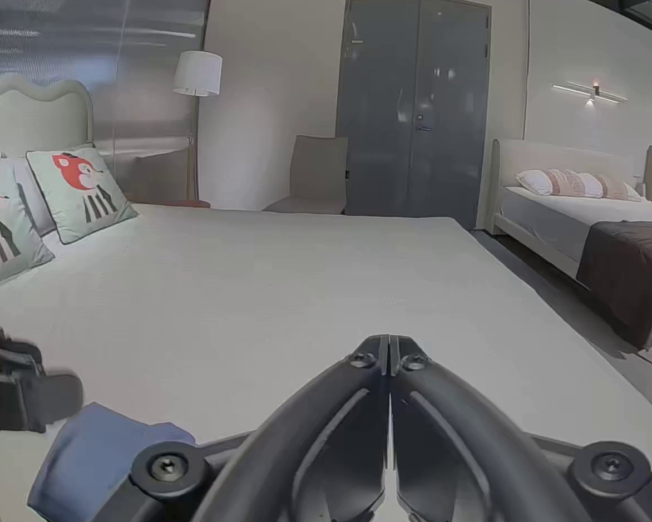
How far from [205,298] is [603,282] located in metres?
1.753

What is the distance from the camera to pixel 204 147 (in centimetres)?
280.4

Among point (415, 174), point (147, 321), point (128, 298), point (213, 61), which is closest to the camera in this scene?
point (147, 321)

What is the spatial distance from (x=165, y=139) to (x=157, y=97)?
14.09 inches

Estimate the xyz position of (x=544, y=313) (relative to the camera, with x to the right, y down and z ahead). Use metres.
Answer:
(0.475, 0.138, 0.588)

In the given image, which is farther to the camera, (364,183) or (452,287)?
(364,183)

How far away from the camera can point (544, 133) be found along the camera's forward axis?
2458 millimetres

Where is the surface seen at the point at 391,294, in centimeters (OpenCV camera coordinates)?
(14.8, 7.8, 72.0)

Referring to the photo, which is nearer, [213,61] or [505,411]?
[505,411]

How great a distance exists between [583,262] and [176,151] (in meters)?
3.154

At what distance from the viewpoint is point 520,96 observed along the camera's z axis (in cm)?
239.1

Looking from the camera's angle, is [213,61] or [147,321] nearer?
[147,321]

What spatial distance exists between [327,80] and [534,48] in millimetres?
2147

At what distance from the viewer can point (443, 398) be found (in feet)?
0.252

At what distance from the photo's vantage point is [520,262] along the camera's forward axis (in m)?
2.117

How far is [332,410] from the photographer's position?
78mm

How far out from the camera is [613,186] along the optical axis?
2.070 meters

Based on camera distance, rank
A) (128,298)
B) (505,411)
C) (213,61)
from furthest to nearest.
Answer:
(213,61) → (128,298) → (505,411)

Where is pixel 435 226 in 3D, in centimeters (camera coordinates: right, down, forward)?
(45.0, -13.7, 124.1)

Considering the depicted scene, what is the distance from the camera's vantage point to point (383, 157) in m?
2.769

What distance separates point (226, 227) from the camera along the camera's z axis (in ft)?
3.865

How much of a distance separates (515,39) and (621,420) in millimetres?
3374

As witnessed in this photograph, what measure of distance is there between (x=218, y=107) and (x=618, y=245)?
3243 millimetres
